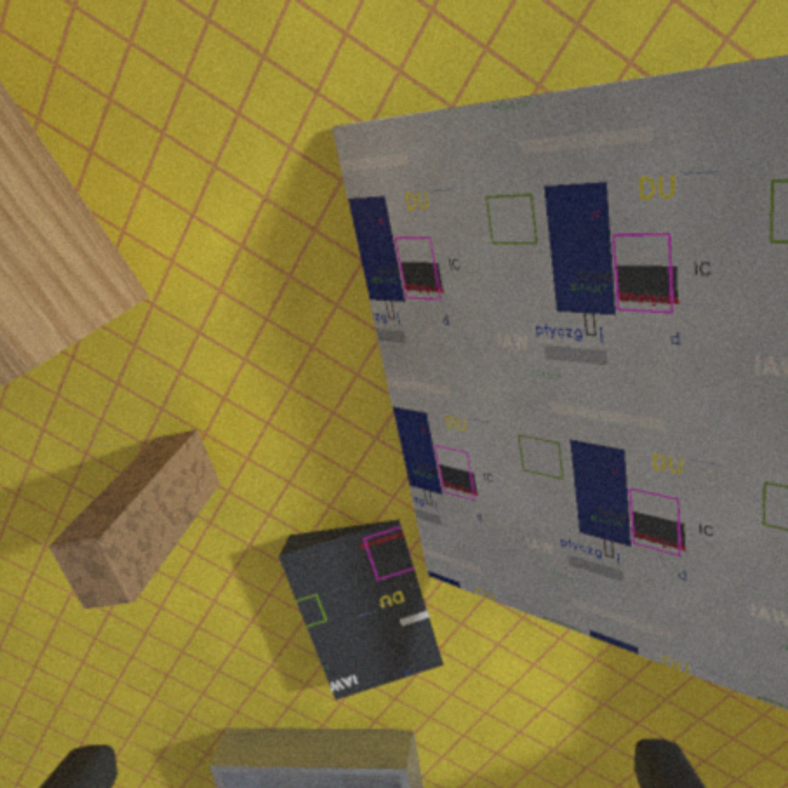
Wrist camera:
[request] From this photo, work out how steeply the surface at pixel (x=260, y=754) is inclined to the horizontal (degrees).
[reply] 90
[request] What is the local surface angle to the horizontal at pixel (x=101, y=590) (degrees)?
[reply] 0
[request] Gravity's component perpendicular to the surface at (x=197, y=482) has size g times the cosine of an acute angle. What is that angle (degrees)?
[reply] 90
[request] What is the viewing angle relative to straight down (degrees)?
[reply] 26
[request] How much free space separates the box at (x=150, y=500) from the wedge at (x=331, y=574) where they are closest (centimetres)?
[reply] 3.5
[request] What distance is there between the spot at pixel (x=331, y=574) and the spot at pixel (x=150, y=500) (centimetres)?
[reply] 8.3
